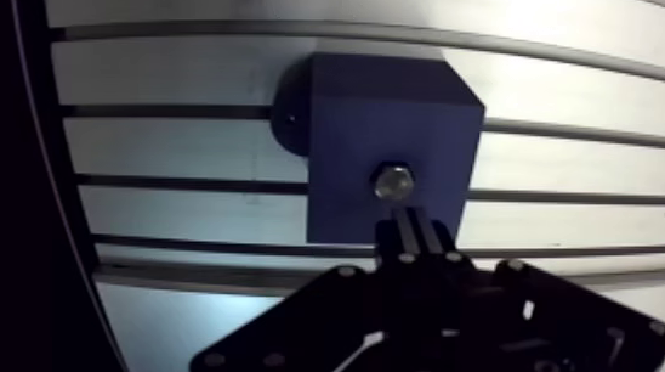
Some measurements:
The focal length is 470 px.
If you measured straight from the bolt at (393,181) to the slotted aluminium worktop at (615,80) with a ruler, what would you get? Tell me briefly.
Estimated: 177 mm.
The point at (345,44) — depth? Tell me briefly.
I'd say 245 mm.
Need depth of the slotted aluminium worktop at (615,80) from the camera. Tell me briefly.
Roughly 255 mm from the viewpoint.
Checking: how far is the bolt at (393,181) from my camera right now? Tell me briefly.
Close to 203 mm.
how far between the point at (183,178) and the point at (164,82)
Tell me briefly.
Straight line: 67 mm.
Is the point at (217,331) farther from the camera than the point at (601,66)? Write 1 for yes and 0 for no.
1
